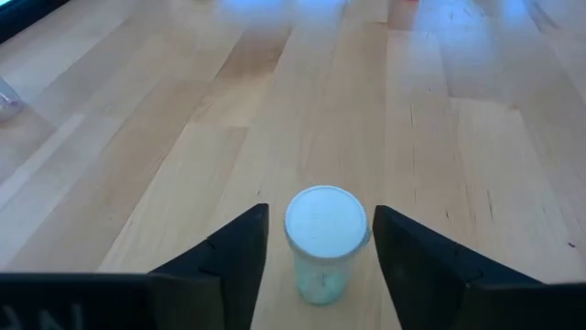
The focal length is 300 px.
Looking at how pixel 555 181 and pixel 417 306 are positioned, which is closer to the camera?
pixel 417 306

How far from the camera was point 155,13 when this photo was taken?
0.336 metres

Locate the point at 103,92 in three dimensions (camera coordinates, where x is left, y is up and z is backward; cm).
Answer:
(16.1, 6.4, -24.7)

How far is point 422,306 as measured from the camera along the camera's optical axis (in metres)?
0.072

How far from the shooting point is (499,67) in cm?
24.6

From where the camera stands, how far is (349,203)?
0.326 ft

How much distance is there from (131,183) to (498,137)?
241 mm

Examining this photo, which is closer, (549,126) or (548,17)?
(549,126)

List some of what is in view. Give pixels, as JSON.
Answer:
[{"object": "small clear medicine bottle", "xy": [324, 240]}]

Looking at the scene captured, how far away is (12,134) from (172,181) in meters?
0.142

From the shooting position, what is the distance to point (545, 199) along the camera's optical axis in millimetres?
166

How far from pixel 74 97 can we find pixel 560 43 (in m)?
0.426

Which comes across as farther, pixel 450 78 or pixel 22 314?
pixel 450 78

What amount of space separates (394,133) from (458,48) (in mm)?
133

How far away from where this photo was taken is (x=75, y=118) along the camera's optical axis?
0.226 m

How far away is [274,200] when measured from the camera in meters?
0.173

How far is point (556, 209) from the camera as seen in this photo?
16.2cm

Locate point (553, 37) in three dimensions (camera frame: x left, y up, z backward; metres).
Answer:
(-0.239, 0.121, -0.272)
